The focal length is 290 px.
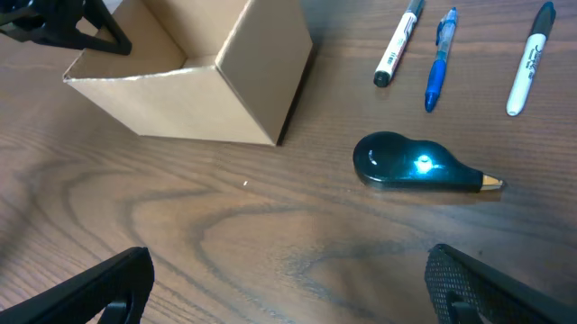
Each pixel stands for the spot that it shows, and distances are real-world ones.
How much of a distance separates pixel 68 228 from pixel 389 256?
315mm

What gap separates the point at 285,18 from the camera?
10.40 inches

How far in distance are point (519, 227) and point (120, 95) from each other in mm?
317

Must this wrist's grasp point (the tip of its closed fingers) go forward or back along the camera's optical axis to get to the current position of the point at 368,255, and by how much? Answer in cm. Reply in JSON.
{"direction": "forward", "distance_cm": 10.3}

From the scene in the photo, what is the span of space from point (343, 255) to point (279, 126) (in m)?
0.13

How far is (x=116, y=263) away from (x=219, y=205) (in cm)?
18.2

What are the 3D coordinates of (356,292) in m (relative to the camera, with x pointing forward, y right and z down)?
(0.187, 0.045, 0.085)

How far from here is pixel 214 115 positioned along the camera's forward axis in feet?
0.80

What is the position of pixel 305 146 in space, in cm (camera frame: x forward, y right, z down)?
(26.7, 1.8, -1.3)

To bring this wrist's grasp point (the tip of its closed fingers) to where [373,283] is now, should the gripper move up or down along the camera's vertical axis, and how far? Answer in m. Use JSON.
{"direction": "down", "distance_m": 0.044}

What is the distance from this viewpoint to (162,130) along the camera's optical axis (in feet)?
0.99

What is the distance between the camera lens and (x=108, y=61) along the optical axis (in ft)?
1.01

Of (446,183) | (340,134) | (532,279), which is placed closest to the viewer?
(532,279)

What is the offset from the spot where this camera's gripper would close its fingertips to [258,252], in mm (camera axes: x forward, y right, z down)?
(129, -21, 35)

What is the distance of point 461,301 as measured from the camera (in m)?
0.08

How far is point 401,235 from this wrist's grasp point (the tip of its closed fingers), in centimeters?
13.1

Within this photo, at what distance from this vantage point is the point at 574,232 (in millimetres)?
169

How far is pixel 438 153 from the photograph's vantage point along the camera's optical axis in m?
0.20

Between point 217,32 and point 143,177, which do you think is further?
point 217,32

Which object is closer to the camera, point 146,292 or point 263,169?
point 146,292

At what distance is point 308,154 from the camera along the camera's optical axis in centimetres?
26.2

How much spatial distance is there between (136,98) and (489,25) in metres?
0.34

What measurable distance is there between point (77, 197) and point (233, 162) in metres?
0.19

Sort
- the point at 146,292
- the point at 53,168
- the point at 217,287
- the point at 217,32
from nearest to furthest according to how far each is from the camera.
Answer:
1. the point at 146,292
2. the point at 217,287
3. the point at 217,32
4. the point at 53,168

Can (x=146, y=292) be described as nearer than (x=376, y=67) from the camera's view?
Yes

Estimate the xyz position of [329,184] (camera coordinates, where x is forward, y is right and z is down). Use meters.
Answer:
(0.238, 0.035, 0.019)

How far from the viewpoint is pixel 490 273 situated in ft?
0.24
